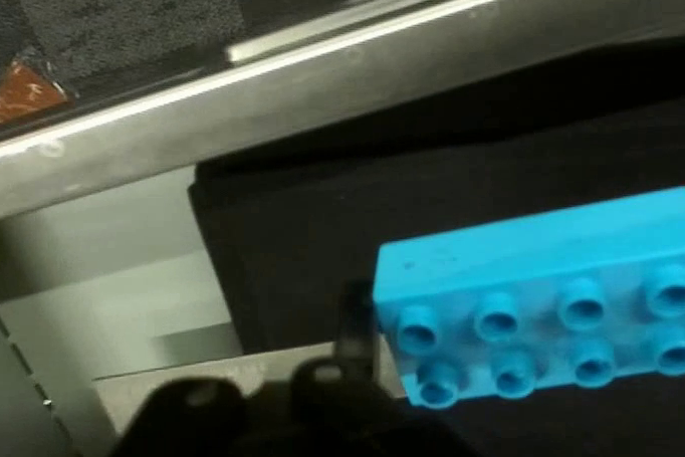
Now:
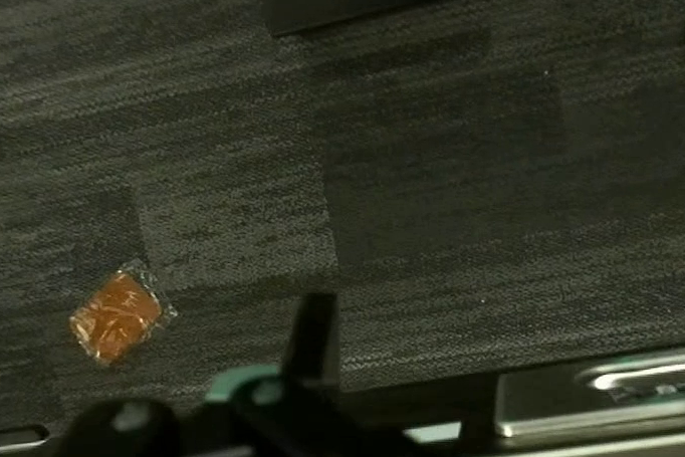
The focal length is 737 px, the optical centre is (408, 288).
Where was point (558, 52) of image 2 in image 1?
out of view
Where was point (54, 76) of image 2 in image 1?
out of view
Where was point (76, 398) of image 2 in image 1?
hidden
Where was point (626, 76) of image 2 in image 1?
out of view
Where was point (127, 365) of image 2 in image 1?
hidden
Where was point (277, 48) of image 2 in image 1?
out of view
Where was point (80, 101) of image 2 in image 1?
out of view
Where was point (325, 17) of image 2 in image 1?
out of view
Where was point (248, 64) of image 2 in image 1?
out of view
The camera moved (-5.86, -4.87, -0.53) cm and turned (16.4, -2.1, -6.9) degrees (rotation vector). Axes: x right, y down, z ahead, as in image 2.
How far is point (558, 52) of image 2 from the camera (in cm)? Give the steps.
Same point in image 1: out of view, so can't triangulate
Estimated depth ≈ 108.0 cm
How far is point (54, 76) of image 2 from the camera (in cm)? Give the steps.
Same point in image 1: out of view, so can't triangulate
Estimated depth ≈ 117.6 cm
